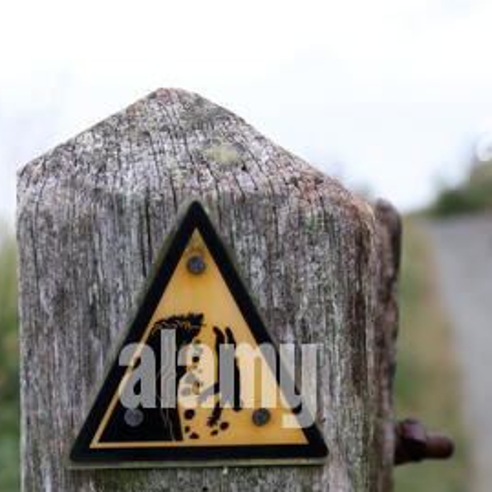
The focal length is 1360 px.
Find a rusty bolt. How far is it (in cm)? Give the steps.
Pixel: (419, 443)
Edges: (395, 438), (452, 450)
Span in pixels = sqrt((452 - 395)^2 + (450 - 438)^2) = 58 px
True span: about 2.9 cm
Distance from the camera = focal length * true span / span in pixels = 1360 * 2.9 / 58 = 68.0 cm
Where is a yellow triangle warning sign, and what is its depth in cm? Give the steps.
Pixel: (196, 372)
Edges: (196, 202), (196, 463)
Span in pixels = 463 - 202 = 261 px
True span: about 10.7 cm
Distance from the camera = focal length * true span / span in pixels = 1360 * 10.7 / 261 = 55.8 cm
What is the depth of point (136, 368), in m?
0.554
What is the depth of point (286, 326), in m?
0.555
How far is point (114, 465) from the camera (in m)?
0.557
